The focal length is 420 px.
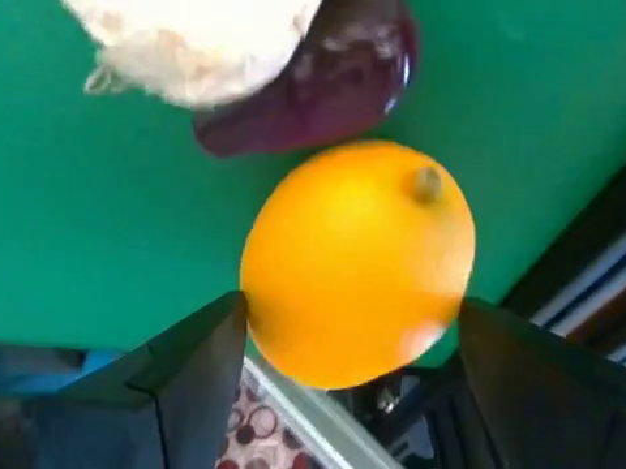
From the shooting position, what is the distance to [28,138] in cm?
11.4

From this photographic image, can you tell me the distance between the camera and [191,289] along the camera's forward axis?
0.541ft

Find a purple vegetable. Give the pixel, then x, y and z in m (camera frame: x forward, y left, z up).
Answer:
(309, 91), at (0.081, 0.001, 0.027)

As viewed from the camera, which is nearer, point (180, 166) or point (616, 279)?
point (180, 166)

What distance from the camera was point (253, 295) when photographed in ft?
0.351

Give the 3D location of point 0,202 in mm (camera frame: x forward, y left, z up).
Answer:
(131, 96, 10)

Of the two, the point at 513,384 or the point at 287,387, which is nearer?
the point at 513,384

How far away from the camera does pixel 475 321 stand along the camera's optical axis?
9.6 centimetres

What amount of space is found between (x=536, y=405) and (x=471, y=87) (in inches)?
2.91

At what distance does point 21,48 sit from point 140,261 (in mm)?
76

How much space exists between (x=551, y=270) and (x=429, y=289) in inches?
3.28

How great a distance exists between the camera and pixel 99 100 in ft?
0.348

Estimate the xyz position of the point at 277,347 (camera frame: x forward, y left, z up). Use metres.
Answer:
(0.108, 0.009, -0.029)

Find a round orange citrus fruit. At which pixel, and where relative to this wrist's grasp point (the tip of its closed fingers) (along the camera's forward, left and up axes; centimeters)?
(357,262), offset (-1.7, 0.2, 1.3)

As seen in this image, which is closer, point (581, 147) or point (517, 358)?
point (517, 358)

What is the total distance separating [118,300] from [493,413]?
0.464 feet

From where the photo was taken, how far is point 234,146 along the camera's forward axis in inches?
3.74

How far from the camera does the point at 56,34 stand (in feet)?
0.309

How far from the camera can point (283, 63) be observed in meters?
0.071

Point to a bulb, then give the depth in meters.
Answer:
[192, 46], 0.064 meters
